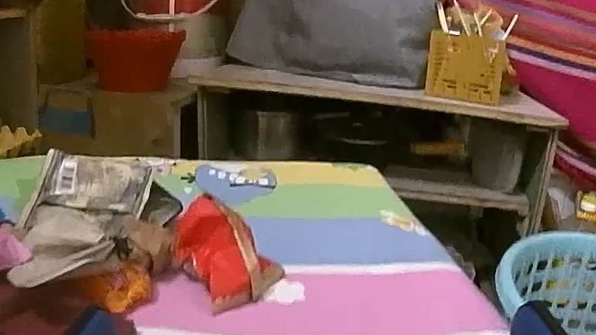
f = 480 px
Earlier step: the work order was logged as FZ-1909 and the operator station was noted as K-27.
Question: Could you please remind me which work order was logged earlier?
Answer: The work order logged earlier was FZ-1909.

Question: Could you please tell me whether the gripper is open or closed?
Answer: The gripper is open.

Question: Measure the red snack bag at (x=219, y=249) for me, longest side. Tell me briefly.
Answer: At full length, the red snack bag at (x=219, y=249) measures close to 8.9 centimeters.

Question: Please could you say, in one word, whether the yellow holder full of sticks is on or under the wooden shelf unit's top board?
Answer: On

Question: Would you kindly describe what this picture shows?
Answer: A table with a colourful patterned cover holds a pile of crumpled packets, with a wooden shelf unit behind it and a light blue basket to the right.

